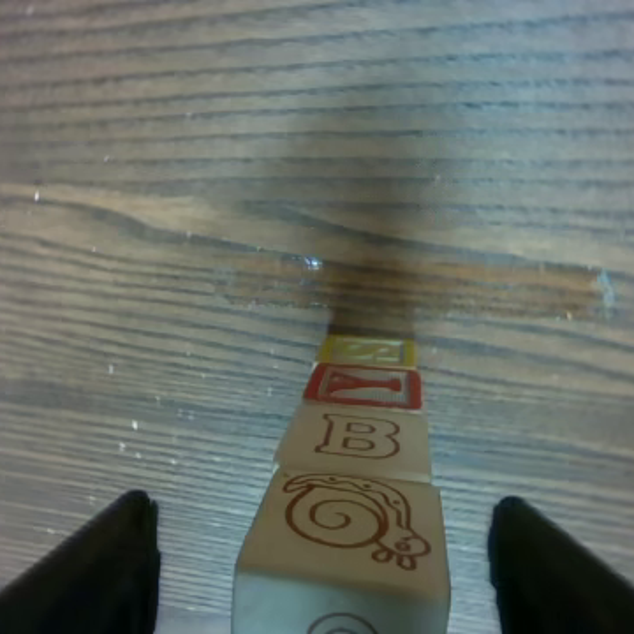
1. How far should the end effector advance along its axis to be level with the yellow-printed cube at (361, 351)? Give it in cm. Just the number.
8.9
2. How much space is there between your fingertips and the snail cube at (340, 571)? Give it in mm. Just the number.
17
